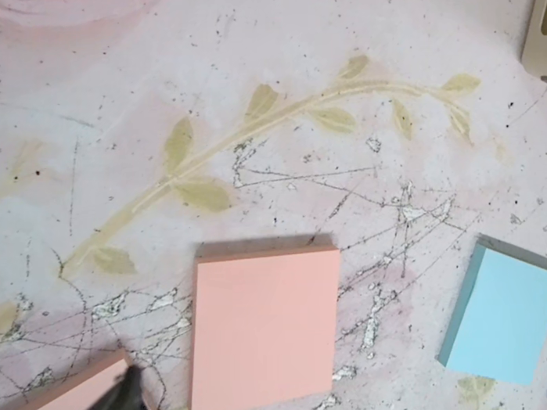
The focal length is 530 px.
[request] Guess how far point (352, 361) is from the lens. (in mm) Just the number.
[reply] 332
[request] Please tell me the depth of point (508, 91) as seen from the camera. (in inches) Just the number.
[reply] 12.7
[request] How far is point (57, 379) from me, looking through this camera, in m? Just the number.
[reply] 0.292
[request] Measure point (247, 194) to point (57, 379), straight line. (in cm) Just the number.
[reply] 11.5
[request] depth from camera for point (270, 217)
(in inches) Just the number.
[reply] 11.8
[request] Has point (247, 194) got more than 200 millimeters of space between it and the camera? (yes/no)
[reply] Yes.
